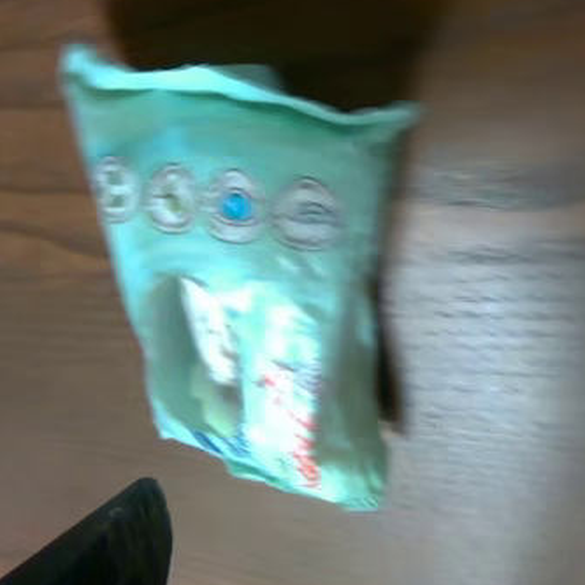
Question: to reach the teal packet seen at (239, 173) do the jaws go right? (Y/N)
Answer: N

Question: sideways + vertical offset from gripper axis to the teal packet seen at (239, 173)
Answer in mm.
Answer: left by 25, up by 49

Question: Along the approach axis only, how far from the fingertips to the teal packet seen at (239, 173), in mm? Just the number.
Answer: 35

